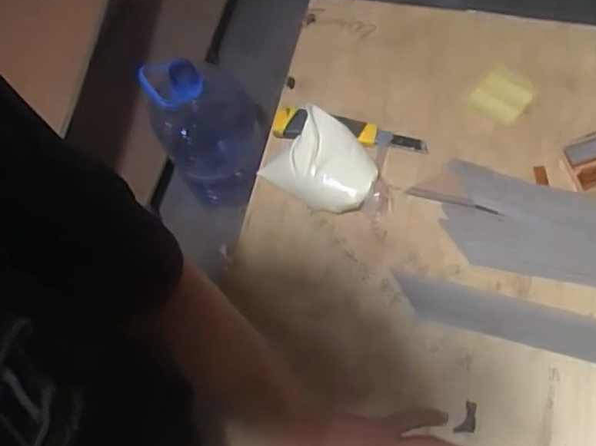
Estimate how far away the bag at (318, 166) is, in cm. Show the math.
Edge pixels: (291, 141), (368, 200)
Real size: about 11.2 cm
Size in the image = sqrt((368 - 291)^2 + (200 - 141)^2) = 97 px
Focal length: about 590 px
Depth = focal length * real size / size in the image = 590 * 11.2 / 97 = 68.1 cm
